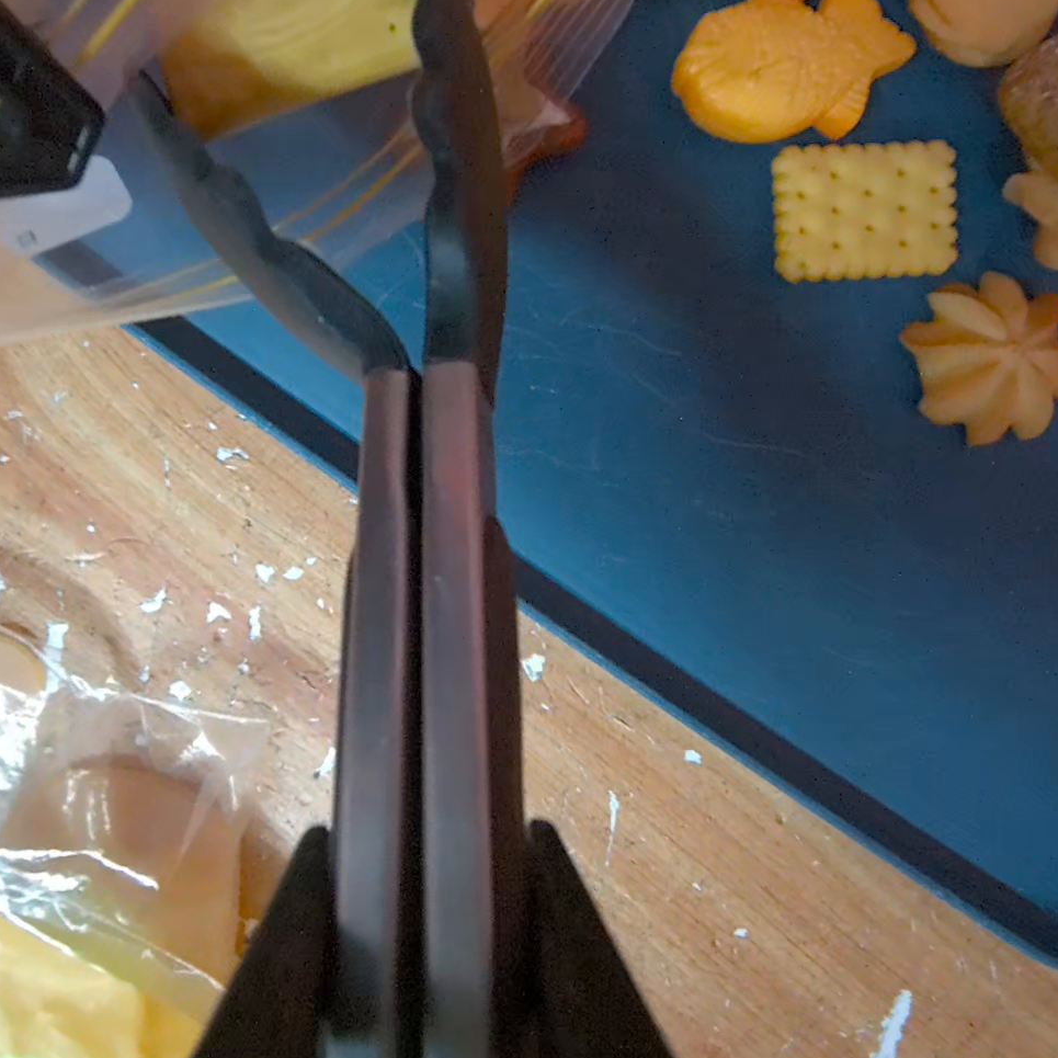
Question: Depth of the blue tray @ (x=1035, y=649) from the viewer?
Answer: 204 millimetres

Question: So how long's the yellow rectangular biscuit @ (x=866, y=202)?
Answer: 48 millimetres

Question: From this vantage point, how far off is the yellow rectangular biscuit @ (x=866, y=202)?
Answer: 195 millimetres

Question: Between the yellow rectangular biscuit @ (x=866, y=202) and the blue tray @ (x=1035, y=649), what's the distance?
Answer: 125 millimetres

